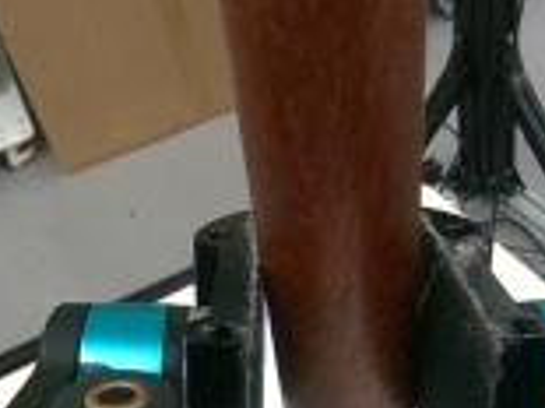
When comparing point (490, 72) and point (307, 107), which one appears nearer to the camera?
point (307, 107)

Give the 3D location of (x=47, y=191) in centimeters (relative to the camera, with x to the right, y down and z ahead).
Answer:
(-54.1, -2.8, 183.1)

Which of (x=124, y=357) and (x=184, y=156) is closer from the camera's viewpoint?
(x=124, y=357)

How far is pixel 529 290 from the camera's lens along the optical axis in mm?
537

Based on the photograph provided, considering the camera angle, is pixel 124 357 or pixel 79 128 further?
pixel 79 128

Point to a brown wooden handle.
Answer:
(328,142)

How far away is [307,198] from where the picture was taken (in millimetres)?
83

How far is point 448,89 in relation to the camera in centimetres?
138.9

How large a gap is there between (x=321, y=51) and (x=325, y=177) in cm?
1.4

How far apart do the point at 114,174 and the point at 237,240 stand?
5.812 ft

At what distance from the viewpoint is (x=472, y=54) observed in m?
1.343

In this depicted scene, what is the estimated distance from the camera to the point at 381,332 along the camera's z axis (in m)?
0.093

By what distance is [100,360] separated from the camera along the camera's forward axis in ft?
0.260

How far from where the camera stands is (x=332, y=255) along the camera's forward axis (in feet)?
0.283

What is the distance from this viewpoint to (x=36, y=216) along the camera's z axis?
5.791 feet

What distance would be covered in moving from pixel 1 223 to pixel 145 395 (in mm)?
1807

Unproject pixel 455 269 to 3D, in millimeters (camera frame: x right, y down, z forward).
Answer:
(21, 8, 89)

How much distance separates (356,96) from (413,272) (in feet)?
0.084
